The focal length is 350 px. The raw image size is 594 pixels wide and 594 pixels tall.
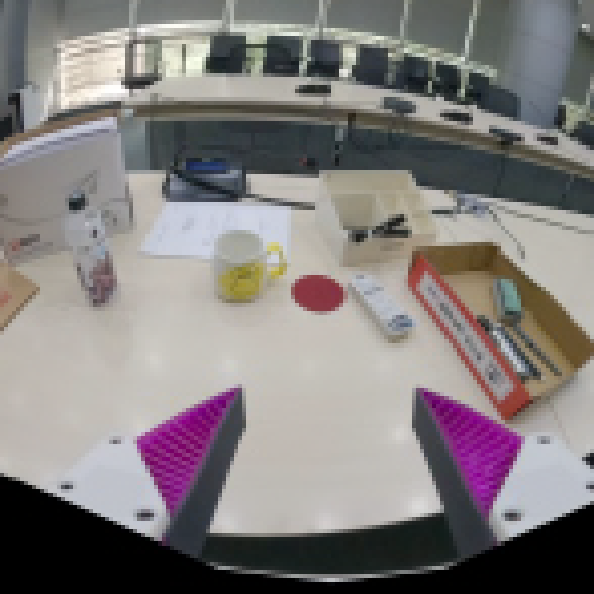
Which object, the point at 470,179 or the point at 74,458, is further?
the point at 470,179

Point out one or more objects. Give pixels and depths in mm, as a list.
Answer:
- white box (58,195): 535 mm
- white table (284,418): 428 mm
- open cardboard box (503,325): 564 mm
- small patterned cup (240,272): 525 mm
- plastic bottle (94,256): 462 mm

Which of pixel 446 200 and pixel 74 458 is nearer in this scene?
pixel 74 458

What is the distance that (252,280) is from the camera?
1.776ft

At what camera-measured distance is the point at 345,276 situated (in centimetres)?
64.2

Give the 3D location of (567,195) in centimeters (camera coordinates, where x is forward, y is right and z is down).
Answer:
(234.8, 238.6, -84.4)

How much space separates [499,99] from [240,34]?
3607 mm

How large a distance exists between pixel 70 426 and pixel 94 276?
22.9 centimetres

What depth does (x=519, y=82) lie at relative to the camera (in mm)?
3101

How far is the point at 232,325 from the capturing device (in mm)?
533

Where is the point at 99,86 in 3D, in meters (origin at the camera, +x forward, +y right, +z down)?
(3.933, -3.093, -2.989)

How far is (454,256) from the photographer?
646 millimetres

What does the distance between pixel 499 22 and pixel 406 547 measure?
7.393 m

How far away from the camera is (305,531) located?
32.0cm

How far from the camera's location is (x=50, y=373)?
16.40 inches

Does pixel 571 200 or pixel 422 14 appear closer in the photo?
pixel 571 200

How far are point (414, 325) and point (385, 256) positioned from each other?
0.647 ft

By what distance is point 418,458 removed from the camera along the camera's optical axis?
1.282ft
